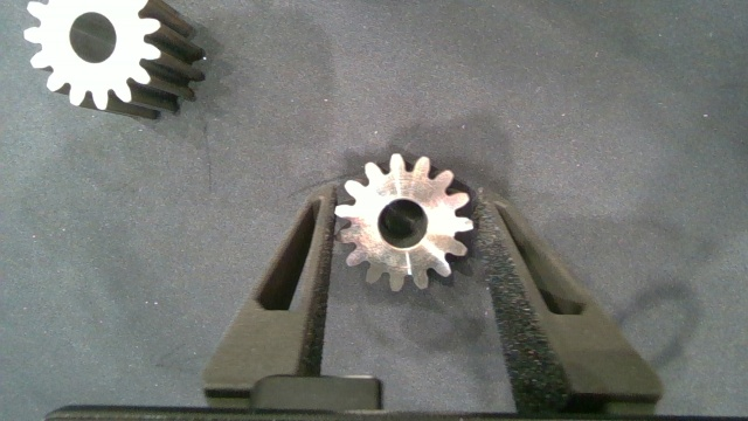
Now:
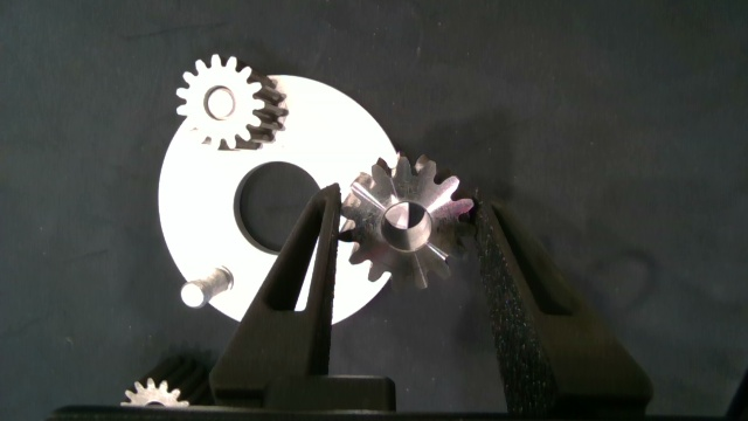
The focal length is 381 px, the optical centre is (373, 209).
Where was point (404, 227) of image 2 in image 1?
moved
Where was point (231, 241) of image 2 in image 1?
out of view
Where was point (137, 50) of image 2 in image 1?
out of view
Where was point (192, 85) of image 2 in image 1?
out of view
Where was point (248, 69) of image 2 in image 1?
out of view
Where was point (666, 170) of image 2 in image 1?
out of view
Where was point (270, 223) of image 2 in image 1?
out of view
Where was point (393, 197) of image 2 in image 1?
moved
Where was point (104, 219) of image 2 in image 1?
out of view
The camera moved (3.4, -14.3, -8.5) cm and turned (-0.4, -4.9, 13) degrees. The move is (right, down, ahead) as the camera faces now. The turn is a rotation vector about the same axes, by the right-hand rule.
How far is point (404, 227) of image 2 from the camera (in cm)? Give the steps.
In image 1: it moved, so can't triangulate
Depth by eye ≈ 12.5 cm
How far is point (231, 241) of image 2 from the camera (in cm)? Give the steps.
In image 1: out of view, so can't triangulate
Depth by eye ≈ 20.0 cm
